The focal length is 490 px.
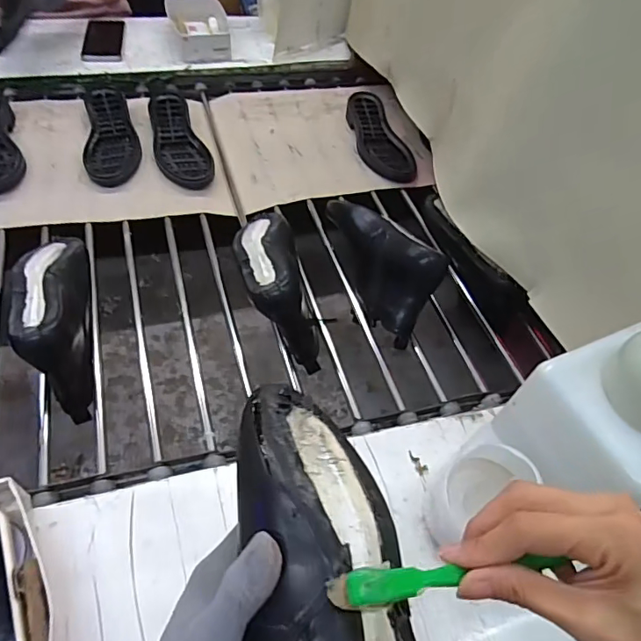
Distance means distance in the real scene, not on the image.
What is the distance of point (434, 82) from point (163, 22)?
0.666 metres

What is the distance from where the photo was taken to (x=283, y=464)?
0.878 ft

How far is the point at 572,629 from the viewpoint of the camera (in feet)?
0.738

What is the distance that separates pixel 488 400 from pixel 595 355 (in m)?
0.190

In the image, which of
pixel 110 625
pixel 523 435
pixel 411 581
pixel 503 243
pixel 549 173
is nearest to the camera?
pixel 411 581

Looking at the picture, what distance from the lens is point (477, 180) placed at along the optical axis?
25.98 inches

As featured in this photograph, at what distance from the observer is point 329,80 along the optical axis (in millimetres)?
1104

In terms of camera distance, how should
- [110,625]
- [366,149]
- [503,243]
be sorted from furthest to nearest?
[366,149] → [503,243] → [110,625]

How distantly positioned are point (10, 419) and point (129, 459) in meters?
0.200

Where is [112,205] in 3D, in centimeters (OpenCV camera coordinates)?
(-32.8, -18.3, 78.2)

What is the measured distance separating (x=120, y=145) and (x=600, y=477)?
861 mm

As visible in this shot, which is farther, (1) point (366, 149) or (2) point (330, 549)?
(1) point (366, 149)

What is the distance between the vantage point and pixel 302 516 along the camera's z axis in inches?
9.89

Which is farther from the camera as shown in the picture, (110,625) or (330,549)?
(110,625)

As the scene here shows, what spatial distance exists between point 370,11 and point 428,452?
2.866 ft

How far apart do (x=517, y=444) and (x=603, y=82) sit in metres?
0.388

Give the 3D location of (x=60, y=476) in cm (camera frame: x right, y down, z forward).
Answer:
(-36.1, 21.6, 68.6)

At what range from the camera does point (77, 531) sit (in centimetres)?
46.3

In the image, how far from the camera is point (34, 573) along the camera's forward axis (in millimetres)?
394

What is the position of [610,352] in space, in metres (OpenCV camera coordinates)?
(0.249, 0.028, 0.422)

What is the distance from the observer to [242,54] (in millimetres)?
1076

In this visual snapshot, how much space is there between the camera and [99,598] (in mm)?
433

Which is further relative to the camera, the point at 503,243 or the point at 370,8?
the point at 370,8
